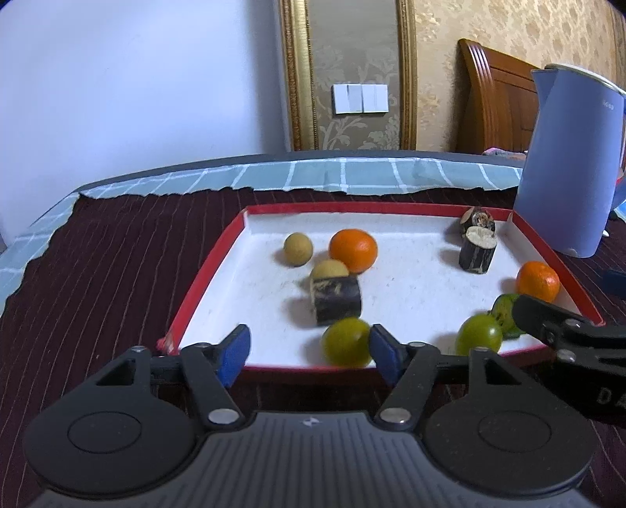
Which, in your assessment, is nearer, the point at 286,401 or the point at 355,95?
the point at 286,401

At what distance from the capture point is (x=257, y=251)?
296mm

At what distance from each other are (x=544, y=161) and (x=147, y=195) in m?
0.619

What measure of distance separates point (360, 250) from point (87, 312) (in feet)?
0.919

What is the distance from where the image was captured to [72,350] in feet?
0.638

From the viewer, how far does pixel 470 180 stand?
1.477 ft

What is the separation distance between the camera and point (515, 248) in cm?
27.4

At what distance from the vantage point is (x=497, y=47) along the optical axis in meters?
0.757

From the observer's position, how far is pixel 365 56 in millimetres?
693

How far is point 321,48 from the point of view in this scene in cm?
65.7

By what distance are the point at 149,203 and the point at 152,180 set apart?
16.2cm

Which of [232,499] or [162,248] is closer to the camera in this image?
[232,499]

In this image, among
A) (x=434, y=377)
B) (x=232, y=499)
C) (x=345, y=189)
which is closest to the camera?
(x=232, y=499)

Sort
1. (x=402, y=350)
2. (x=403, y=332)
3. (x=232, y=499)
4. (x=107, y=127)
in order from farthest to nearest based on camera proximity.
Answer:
(x=107, y=127) > (x=403, y=332) > (x=402, y=350) > (x=232, y=499)

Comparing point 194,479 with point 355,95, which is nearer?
point 194,479

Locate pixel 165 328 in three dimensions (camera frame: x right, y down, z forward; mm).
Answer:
(-122, 58, 222)

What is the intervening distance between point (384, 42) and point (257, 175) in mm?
617

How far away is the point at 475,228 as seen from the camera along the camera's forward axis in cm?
25.2

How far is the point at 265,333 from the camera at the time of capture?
21.2 cm

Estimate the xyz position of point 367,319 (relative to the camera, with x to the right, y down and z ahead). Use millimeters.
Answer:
(43, 46, 217)

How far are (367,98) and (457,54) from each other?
45.2cm

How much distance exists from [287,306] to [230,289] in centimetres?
5.7

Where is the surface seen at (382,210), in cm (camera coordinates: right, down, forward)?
(7.7, -5.2, 30.3)
